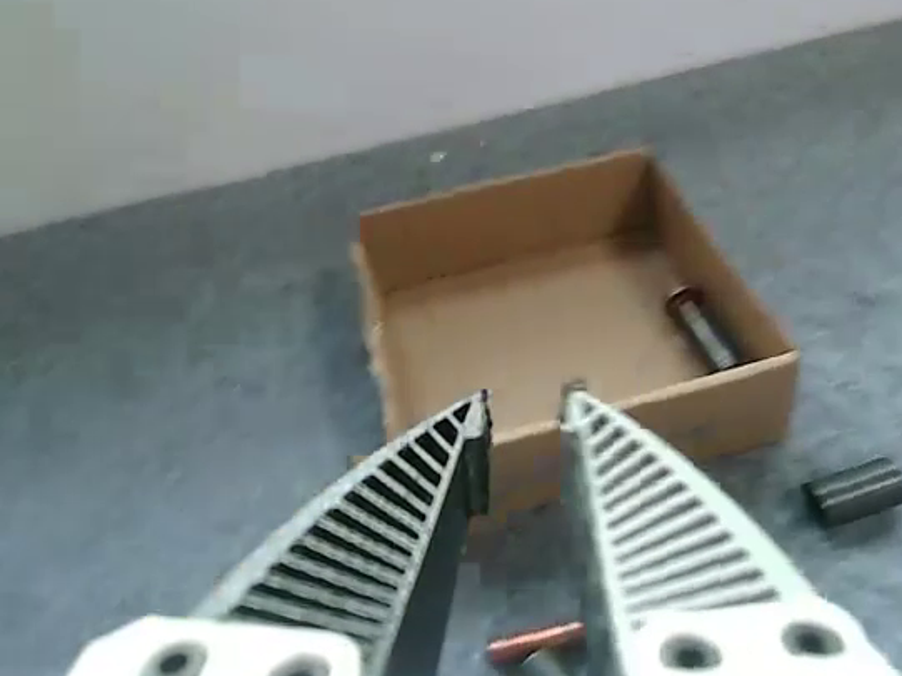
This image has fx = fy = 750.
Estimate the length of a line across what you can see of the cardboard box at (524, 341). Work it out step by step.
Actual size ≈ 15.5 cm
Opposite edges: (376, 377), (746, 288)
Size in the image = √((746 − 376)² + (377 − 288)²) = 381 px
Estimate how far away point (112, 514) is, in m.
0.318
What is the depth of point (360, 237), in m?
0.358
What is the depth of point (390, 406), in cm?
27.7
